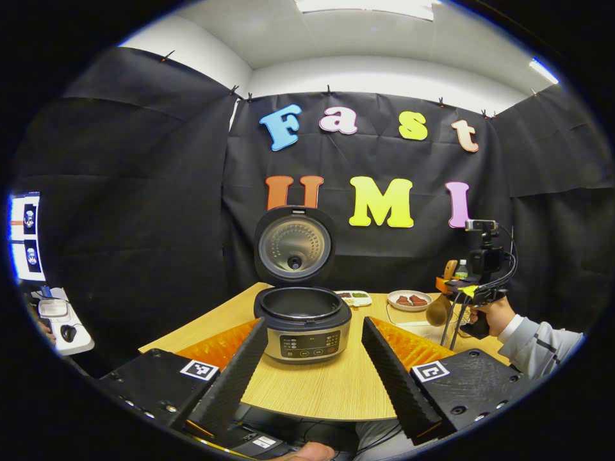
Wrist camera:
<question>how about the surface at (168,168), is it farther than 44 cm from the camera</question>
<answer>Yes.</answer>
<question>Does the surface at (231,242) fall at a range of less than 48 cm from the camera?</question>
<answer>No.</answer>
<question>Given the surface at (234,150) and the surface at (155,182), return the one farther from the camera.</question>
<answer>That's the surface at (234,150).</answer>
<question>closest to cam between the surface at (343,351) and the surface at (278,152)?</question>
<answer>The surface at (343,351) is closer.</answer>
<question>Between the surface at (278,152) and the surface at (234,150), what's the distance?</question>
<answer>They're about 27.7 cm apart.</answer>
<question>I want to know how far the surface at (457,137) is from the camera.</question>
<answer>Looks like 84.6 cm.</answer>
